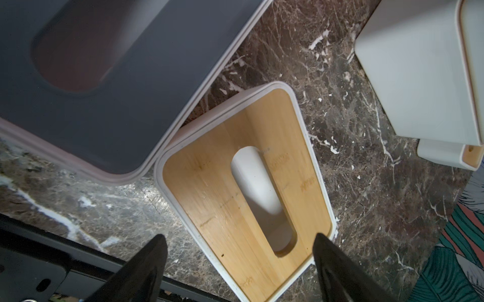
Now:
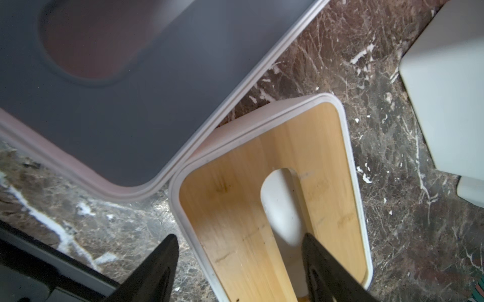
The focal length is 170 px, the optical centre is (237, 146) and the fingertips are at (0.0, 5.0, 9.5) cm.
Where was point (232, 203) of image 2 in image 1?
[208, 179]
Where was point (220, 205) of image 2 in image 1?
[198, 181]
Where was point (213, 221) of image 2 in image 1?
[194, 194]
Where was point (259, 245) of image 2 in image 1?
[235, 210]
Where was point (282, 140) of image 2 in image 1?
[244, 123]
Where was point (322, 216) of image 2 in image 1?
[286, 182]
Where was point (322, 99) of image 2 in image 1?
[273, 86]
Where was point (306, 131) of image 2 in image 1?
[263, 114]
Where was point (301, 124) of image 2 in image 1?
[258, 109]
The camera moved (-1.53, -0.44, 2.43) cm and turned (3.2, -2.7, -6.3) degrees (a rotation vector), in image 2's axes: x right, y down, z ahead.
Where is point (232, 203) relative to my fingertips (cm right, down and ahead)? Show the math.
Same point in image 1: (208, 179)
Lens distortion: small
With the camera's turn undone = (208, 179) rotated by (-3.2, 2.7, 6.3) degrees = (212, 186)
Shift in x = 212 - 232 = -20 px
Pixels from centre = 212 - 237 = -25 px
Depth = (focal length * move right - pixels from centre * move ahead) / shift = (170 * (-1.53) - (-25) * 2.43) / (-20) = (-260.1 - (-60.75)) / (-20) = -199.35 / (-20) = 10.0 cm
Right of the camera = (x - centre x) * depth / focal length = (232 - 237) * 10.0 / 170 = -0.3 cm
Down from the camera = (y - centre y) * depth / focal length = (203 - 146) * 10.0 / 170 = 3.4 cm
Offset = (right, down, depth) - fingertips = (-0.3, 3.4, 10.0) - (0.0, 5.0, 9.5) = (-0.3, -1.6, 0.5) cm
If I closed now, would that point be between the fingertips? maybe
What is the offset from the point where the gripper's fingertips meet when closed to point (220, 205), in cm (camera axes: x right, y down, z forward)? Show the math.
Same point in image 1: (198, 181)
Lens distortion: small
With the camera's turn undone = (198, 181) rotated by (-3.2, 2.7, 6.3) degrees = (202, 187)
Shift in x = 202 - 220 = -18 px
Pixels from centre = 202 - 237 = -35 px
Depth = (focal length * move right - pixels from centre * move ahead) / shift = (170 * (-1.53) - (-35) * 2.43) / (-18) = (-260.1 - (-85.05)) / (-18) = -175.05 / (-18) = 9.7 cm
Right of the camera ~ -1.0 cm
Down from the camera ~ 3.2 cm
Offset = (right, down, depth) - fingertips = (-1.0, 3.2, 9.7) - (0.0, 5.0, 9.5) = (-1.0, -1.8, 0.2) cm
If I closed now, would that point be between the fingertips? maybe
